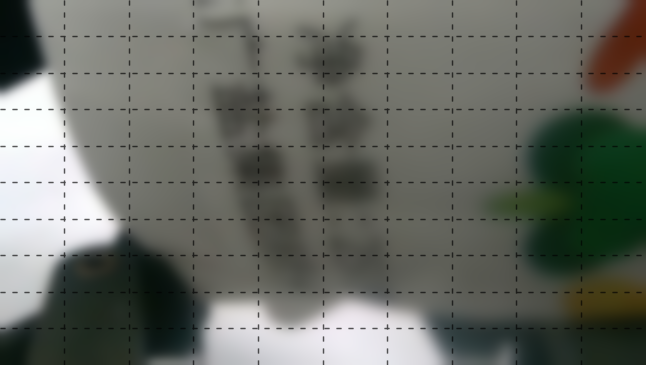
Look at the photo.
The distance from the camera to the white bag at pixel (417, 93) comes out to five centimetres.
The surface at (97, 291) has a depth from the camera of seven centimetres.
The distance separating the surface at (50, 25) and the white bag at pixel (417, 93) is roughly four centimetres.
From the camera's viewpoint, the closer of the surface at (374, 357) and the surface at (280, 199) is the surface at (280, 199).
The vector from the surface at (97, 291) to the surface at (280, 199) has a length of three centimetres.
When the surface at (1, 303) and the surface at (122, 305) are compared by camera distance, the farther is the surface at (1, 303).
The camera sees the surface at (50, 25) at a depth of five centimetres.
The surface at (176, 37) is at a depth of five centimetres.
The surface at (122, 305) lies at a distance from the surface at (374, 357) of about thirteen centimetres.
